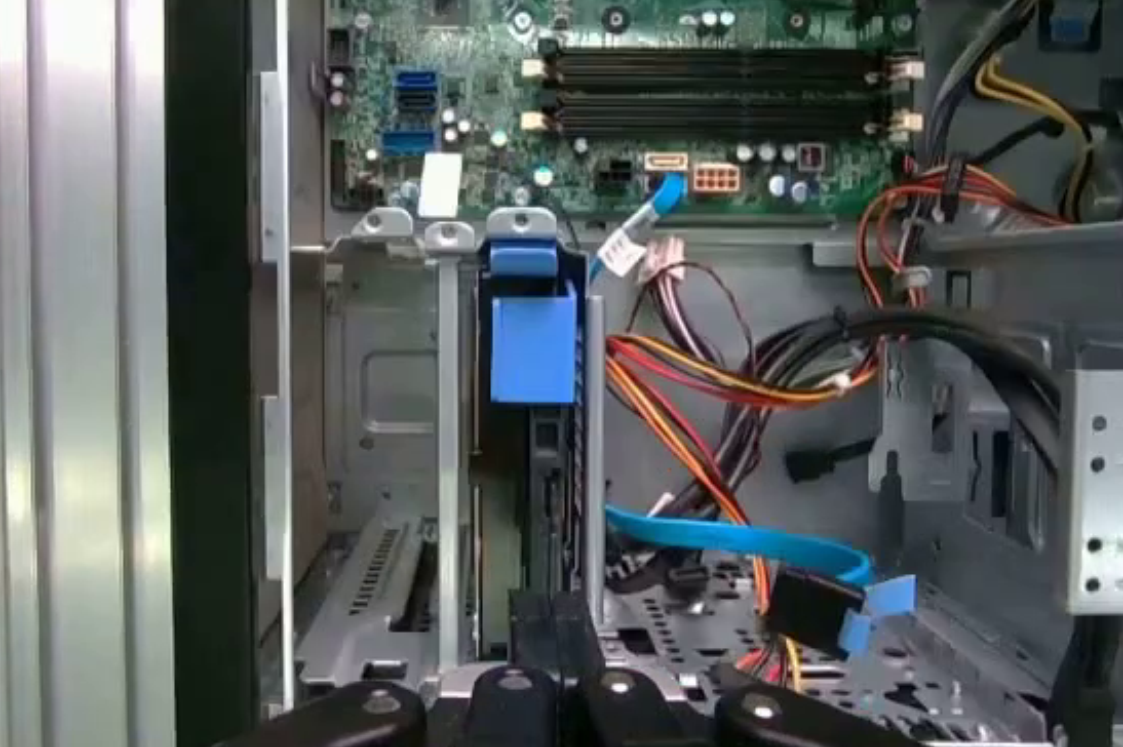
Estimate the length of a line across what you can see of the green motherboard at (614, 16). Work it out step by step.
Real span ≈ 24.0 cm
Opposite edges: (329, 16), (914, 16)
Span in pixels = 914 - 329 = 585 px
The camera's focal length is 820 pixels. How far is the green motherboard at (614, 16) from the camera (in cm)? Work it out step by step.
Distance = focal length · real span / span in pixels = 820 · 24.0 / 585 = 33.6 cm
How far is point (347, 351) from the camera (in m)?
0.355
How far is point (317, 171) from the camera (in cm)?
32.3
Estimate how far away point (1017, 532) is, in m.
0.328
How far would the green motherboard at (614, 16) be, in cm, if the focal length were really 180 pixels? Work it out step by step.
Distance = focal length · real span / span in pixels = 180 · 24.0 / 585 = 7.4 cm
